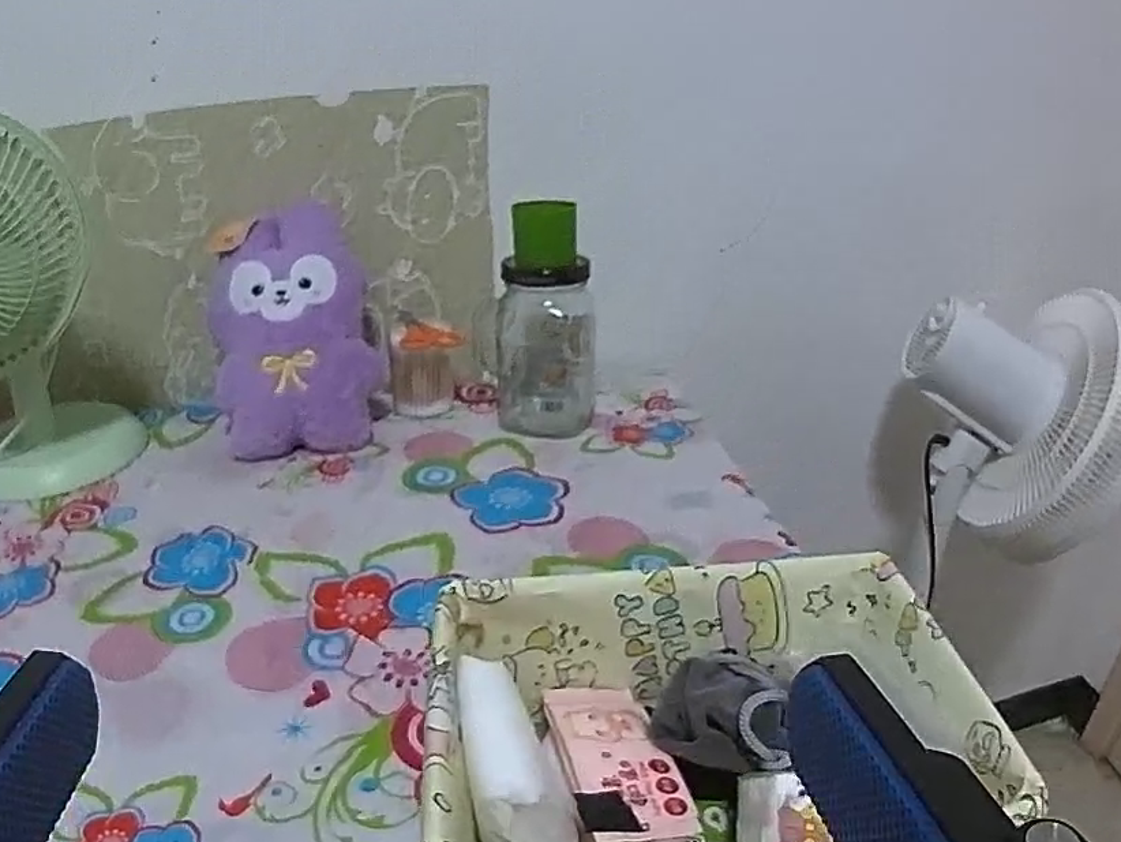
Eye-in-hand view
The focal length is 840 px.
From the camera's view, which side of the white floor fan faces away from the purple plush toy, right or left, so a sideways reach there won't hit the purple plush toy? Right
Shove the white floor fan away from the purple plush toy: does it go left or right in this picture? Right
